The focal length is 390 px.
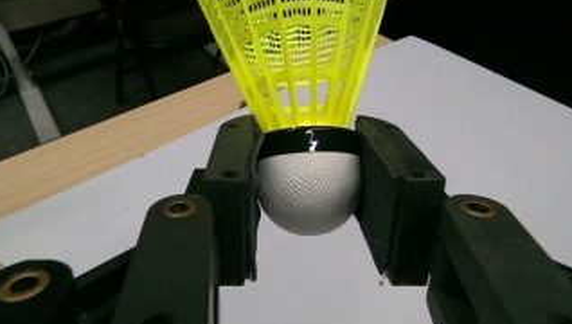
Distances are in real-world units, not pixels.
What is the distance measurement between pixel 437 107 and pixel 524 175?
111 millimetres

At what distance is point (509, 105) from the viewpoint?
0.431m

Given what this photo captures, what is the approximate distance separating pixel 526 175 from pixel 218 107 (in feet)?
1.037

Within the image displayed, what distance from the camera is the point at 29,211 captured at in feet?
0.990

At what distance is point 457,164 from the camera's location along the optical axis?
361 millimetres

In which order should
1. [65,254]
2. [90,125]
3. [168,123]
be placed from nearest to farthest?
[65,254], [168,123], [90,125]

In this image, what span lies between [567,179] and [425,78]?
0.595 ft

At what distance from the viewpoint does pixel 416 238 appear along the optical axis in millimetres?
70

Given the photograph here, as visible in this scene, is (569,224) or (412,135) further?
(412,135)

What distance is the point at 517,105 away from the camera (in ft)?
1.414

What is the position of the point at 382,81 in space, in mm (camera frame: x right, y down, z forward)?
(112, -94, 453)

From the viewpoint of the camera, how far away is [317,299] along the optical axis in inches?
10.35

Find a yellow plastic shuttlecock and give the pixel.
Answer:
(295, 33)

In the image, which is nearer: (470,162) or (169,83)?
(470,162)

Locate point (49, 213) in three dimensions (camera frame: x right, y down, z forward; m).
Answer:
(-0.186, 0.040, 0.302)

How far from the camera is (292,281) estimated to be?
272mm

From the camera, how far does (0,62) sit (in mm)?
1509

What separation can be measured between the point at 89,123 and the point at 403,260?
1.478m
